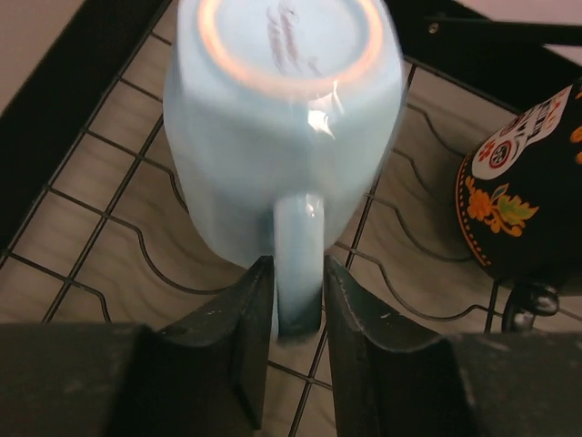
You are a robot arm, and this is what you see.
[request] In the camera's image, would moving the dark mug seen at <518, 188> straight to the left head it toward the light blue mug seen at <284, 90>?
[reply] Yes.
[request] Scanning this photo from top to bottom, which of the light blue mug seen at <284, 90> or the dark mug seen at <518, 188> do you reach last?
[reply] The dark mug.
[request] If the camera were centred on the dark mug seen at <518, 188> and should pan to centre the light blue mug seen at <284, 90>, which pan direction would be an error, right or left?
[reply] Right.
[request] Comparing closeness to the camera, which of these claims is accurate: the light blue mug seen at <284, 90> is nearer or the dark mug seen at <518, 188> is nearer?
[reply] The light blue mug is nearer.
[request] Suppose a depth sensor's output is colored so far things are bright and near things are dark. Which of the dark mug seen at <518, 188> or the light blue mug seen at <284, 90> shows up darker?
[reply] The light blue mug.
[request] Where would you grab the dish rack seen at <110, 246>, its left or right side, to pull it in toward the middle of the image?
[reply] Right.
